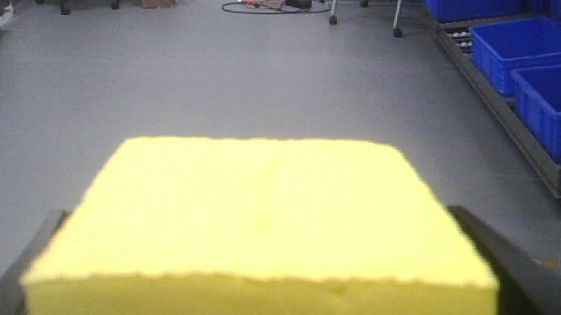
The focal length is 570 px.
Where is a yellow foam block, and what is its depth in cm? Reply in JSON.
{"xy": [256, 250], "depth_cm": 7.3}
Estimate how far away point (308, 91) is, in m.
2.683
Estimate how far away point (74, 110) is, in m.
2.509
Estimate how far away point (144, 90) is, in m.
2.709
